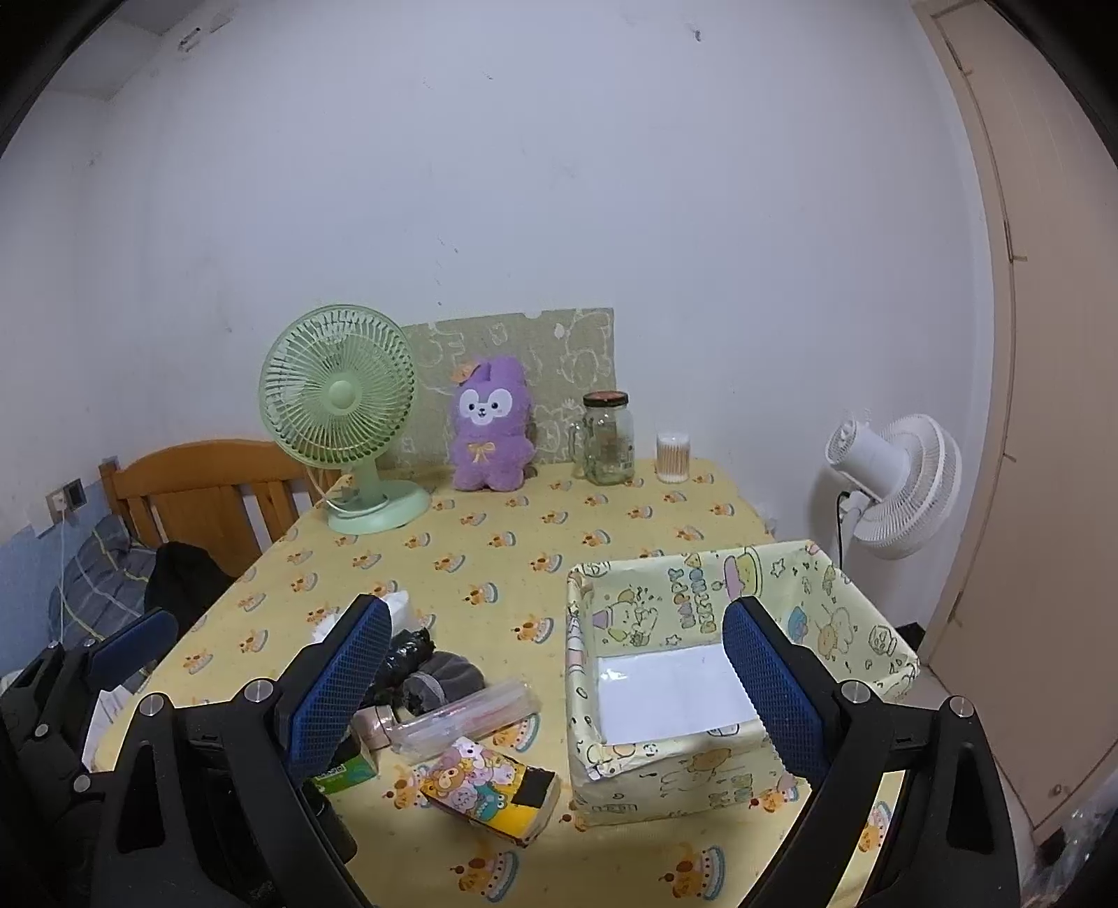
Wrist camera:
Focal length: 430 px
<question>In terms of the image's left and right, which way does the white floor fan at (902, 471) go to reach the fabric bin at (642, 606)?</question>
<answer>left</answer>
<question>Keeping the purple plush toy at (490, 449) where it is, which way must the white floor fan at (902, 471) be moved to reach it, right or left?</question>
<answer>left</answer>
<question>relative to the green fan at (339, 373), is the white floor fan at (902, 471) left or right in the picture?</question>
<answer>right</answer>
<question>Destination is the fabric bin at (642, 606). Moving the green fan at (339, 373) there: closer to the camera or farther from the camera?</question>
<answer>closer</answer>
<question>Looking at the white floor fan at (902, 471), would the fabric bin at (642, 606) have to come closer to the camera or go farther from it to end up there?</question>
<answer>farther</answer>
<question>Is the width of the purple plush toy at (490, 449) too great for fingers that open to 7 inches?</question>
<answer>No.</answer>
